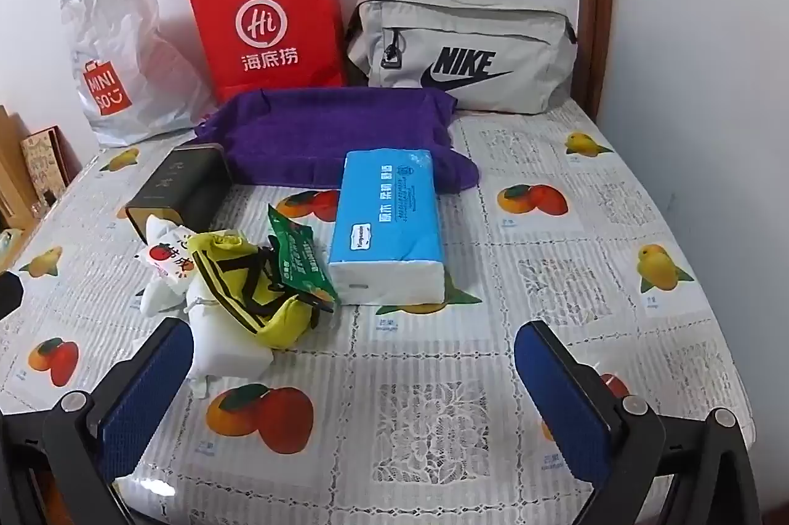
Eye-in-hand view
Query: How wide does the hand have to open to take the blue tissue pack?
(A) 2.0 in (B) 5.4 in (C) 3.3 in
Result: (C)
Query: Which one is farther, camera-wise: the blue tissue pack or the purple cloth tray?
(A) the purple cloth tray (B) the blue tissue pack
Result: (A)
Query: Need the closer of the red paper bag located at (266, 9) and the green packet to the camera.
(A) the red paper bag (B) the green packet
Result: (B)
